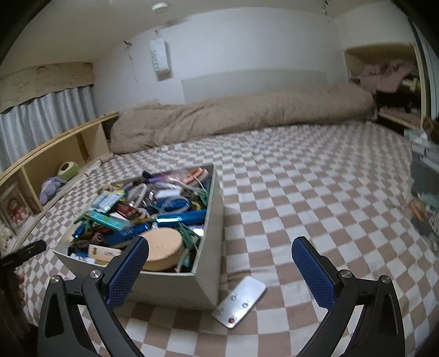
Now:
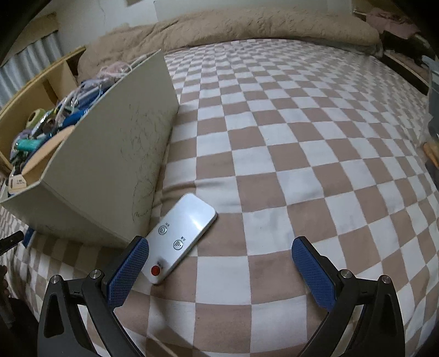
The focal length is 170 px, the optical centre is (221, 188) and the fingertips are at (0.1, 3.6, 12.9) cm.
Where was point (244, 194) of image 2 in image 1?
[281, 275]
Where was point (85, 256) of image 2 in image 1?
[162, 316]
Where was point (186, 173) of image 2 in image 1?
[243, 263]
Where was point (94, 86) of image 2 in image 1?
[166, 188]
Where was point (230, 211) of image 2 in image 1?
[273, 285]
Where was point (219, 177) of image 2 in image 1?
[265, 266]
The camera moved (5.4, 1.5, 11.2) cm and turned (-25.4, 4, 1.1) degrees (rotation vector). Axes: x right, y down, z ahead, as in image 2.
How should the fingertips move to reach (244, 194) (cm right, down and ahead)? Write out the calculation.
Match in image 1: (281, 275)
Lens distortion: too large to triangulate
Depth ≈ 15.1 cm
Right of the camera = (x − centre x) × depth / focal length = (244 − 221) × 15.1 / 170 = 2.0 cm
Down from the camera = (y − centre y) × depth / focal length = (194 − 188) × 15.1 / 170 = 0.5 cm
Offset = (right, down, depth) − fingertips = (2.0, 0.5, 15.1) − (0.1, 3.6, 12.9) = (1.9, -3.1, 2.2) cm
Between the fingers? no
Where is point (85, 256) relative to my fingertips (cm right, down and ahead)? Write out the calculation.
Match in image 1: (162, 316)
Lens distortion: too large to triangulate
Depth ≈ 13.6 cm
Right of the camera ≈ -15.6 cm
Down from the camera ≈ 7.8 cm
Offset = (right, down, depth) − fingertips = (-15.6, 7.8, 13.6) − (0.1, 3.6, 12.9) = (-15.7, 4.2, 0.7) cm
Between the fingers? no
